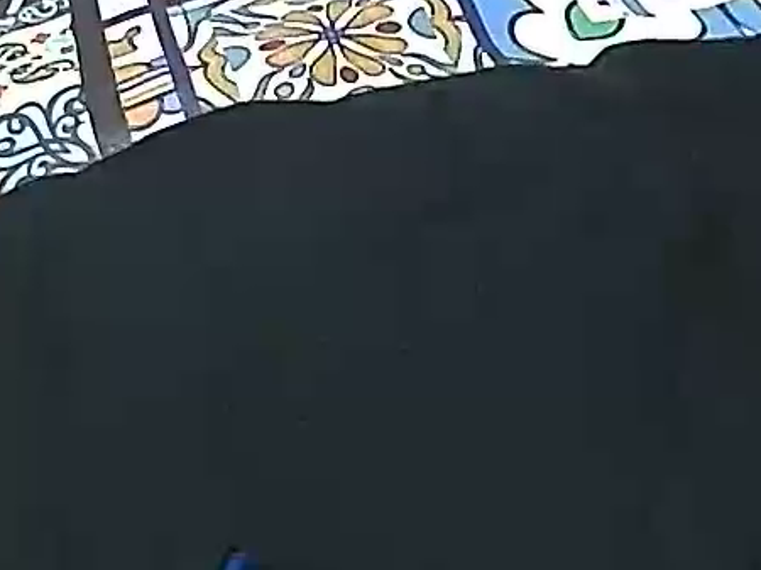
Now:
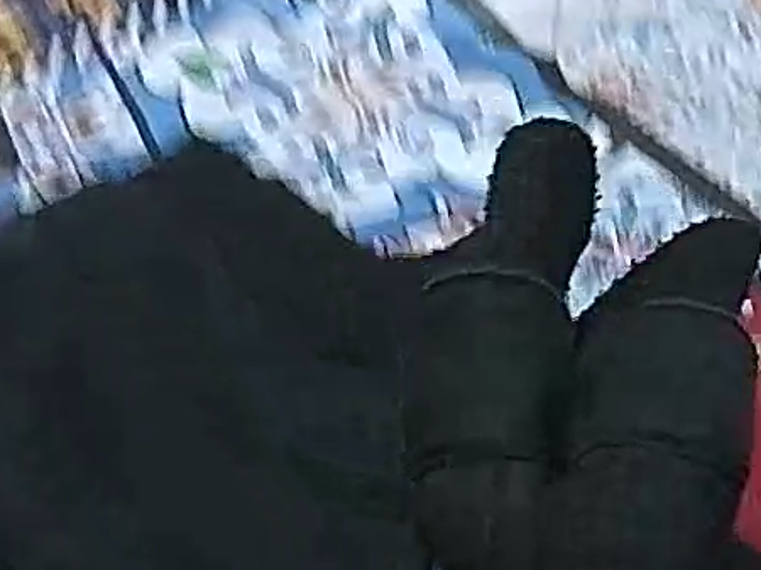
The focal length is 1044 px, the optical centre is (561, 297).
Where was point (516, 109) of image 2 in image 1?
out of view
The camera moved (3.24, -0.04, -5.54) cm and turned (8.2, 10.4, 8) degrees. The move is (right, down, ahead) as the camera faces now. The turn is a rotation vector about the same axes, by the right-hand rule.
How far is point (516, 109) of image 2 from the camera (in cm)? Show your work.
Same point in image 1: out of view, so can't triangulate
Depth ~ 34.5 cm
